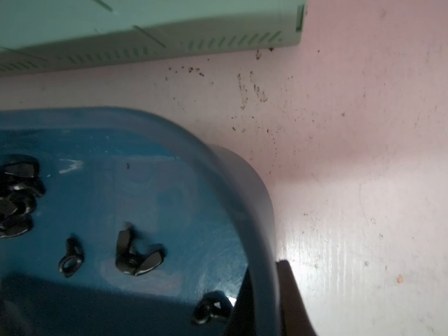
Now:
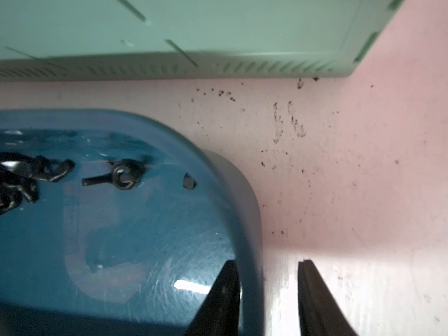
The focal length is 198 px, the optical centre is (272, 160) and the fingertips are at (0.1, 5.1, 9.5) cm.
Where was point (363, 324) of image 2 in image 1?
[326, 247]
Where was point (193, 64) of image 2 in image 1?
[161, 45]
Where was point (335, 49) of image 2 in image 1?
[276, 21]
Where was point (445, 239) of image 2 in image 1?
[384, 173]
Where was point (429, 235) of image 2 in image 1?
[372, 171]
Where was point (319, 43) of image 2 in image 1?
[260, 17]
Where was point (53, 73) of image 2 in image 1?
[35, 65]
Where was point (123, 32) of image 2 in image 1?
[95, 22]
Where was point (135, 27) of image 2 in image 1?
[104, 17]
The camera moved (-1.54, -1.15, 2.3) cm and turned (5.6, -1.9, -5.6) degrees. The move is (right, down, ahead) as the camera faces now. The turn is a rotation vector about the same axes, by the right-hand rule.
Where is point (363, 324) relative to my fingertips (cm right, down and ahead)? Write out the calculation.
In image 1: (326, 247)
Lens distortion: small
With the camera's turn undone = (326, 247) rotated by (-5.6, 1.9, 5.6) degrees = (326, 278)
Parallax in y = 278 - 324 = -46 px
Pixels from centre = 278 - 160 = 118 px
Depth = (focal length * move down - pixels from centre * move ahead) / parallax = (198 * (-1.15) - 118 * 2.3) / (-46) = (-227.7 - 271.4) / (-46) = -499.1 / (-46) = 10.8 cm
Right of the camera ~ 5.0 cm
Down from the camera ~ 8.4 cm
Offset = (right, down, depth) - fingertips = (5.0, 8.4, 10.8) - (0.1, 5.1, 9.5) = (4.9, 3.3, 1.3) cm
Between the fingers? no
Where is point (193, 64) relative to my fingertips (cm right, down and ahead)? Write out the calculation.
In image 1: (161, 45)
Lens distortion: small
With the camera's turn undone = (161, 45) rotated by (-5.6, 1.9, 5.6) degrees = (185, 62)
Parallax in x = 185 - 193 = -8 px, too small to triangulate
Depth by eye ~ 10.2 cm
Right of the camera ~ -4.1 cm
Down from the camera ~ -4.6 cm
Offset = (right, down, depth) - fingertips = (-4.1, -4.6, 10.2) - (0.1, 5.1, 9.5) = (-4.2, -9.7, 0.7) cm
Between the fingers? no
